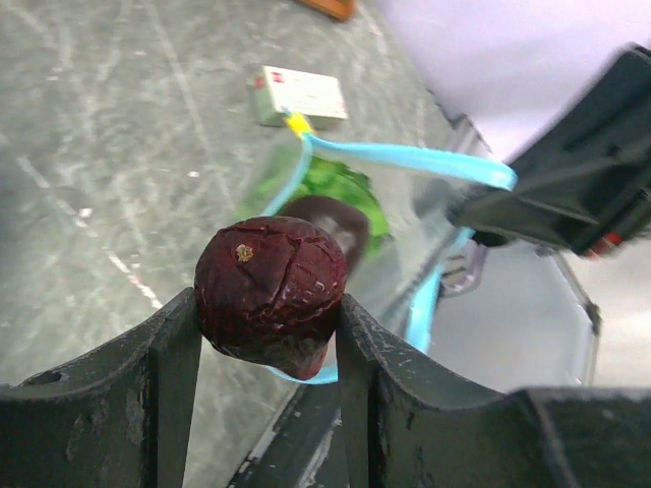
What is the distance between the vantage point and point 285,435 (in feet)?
1.394

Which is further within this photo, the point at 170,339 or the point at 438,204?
the point at 438,204

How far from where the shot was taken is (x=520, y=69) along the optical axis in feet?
2.429

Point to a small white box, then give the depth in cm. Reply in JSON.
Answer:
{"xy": [298, 94], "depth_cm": 50.4}

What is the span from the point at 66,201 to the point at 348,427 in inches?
12.85

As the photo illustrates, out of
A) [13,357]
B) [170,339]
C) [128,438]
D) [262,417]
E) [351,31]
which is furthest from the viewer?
[351,31]

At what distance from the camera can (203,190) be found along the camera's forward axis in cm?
43.0

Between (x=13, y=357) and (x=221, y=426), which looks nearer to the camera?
(x=13, y=357)

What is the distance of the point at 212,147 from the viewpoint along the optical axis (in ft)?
1.473

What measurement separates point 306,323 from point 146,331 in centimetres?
4.5

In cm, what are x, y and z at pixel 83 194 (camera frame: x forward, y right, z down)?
(35.2, -20.3, -4.1)

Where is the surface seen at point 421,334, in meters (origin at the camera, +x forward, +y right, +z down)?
(0.279, 0.059, 0.057)

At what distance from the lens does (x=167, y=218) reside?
398mm

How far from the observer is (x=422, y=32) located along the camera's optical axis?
2.527ft

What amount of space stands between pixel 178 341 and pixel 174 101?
38.6cm

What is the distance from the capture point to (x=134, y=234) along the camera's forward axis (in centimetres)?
37.4

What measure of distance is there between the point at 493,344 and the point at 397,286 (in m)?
0.501

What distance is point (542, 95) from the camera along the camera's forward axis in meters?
0.749
